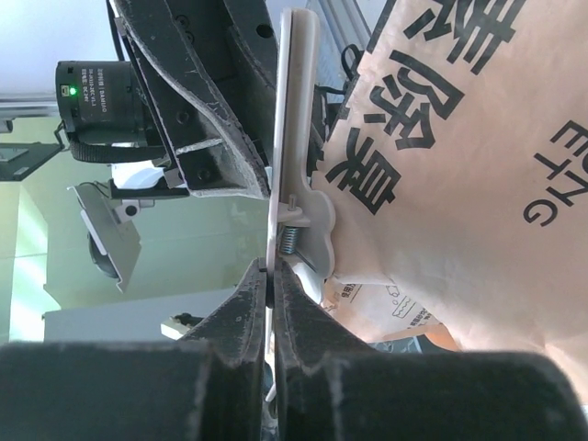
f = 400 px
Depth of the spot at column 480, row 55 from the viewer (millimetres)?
about 116 mm
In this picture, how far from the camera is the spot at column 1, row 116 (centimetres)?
about 68.5 cm
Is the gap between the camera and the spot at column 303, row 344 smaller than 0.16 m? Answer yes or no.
yes
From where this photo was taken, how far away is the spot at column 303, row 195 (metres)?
about 0.141 m
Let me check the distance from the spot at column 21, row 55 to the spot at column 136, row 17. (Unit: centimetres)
about 60.2 cm
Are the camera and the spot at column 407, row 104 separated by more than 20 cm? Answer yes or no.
no
